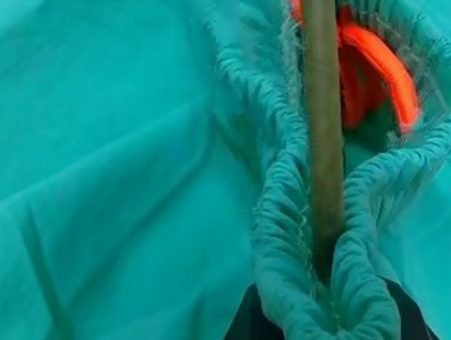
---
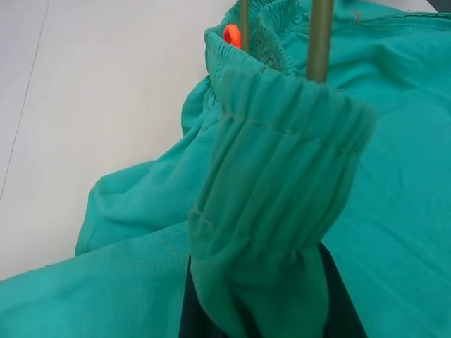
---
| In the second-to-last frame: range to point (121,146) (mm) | 129 |
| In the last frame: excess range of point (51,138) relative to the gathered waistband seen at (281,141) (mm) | 181 |
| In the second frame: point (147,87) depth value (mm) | 241 |
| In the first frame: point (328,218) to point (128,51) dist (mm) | 93 |
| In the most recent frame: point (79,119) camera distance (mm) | 242 |
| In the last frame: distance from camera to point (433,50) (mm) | 166 |
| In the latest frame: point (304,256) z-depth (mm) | 61 |
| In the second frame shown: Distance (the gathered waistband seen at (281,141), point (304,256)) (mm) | 26 |
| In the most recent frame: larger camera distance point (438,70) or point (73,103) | point (73,103) |
